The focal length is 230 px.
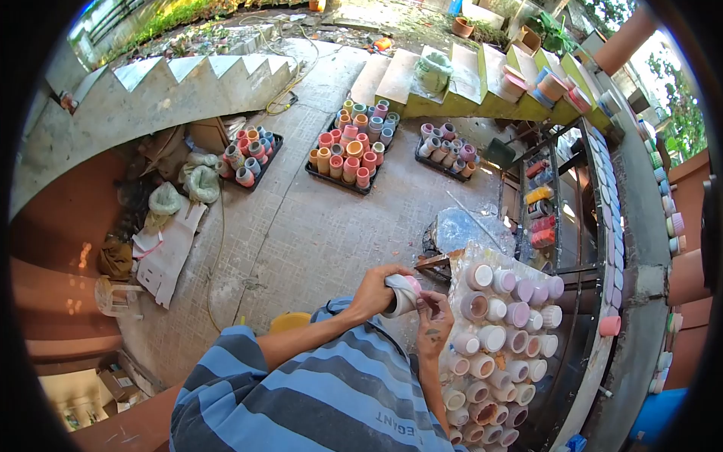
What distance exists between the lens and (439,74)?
131.0cm

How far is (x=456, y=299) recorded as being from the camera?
0.77 m

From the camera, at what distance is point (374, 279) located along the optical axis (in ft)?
1.36

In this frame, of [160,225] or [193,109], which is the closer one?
[193,109]

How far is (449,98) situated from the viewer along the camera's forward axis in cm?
136.3

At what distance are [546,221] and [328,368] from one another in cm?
160.4

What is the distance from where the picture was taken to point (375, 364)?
30.0 centimetres

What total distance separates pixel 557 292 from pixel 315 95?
2238 millimetres

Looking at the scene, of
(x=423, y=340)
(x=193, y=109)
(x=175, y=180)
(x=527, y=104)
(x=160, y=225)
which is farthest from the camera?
(x=175, y=180)

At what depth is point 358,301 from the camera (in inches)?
15.88

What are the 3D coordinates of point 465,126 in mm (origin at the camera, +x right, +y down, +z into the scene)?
(968, -943, 1892)

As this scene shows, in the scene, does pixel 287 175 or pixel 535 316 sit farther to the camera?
pixel 287 175

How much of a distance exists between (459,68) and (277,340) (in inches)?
75.73

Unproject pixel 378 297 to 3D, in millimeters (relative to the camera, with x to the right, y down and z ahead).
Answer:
(30, 128, 404)

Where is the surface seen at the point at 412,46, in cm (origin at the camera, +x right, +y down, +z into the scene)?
(64.3, -232.9, 227.9)

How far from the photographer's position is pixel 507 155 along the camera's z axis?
173.3cm

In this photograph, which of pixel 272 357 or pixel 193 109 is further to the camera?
pixel 193 109

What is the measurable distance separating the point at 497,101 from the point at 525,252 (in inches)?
40.78

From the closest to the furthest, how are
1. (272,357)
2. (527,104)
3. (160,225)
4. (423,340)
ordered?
(272,357), (423,340), (527,104), (160,225)

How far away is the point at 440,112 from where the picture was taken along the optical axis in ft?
4.92

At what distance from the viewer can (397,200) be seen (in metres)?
1.64

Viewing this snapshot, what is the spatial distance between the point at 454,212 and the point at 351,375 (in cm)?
119.2

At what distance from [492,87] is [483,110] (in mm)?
209
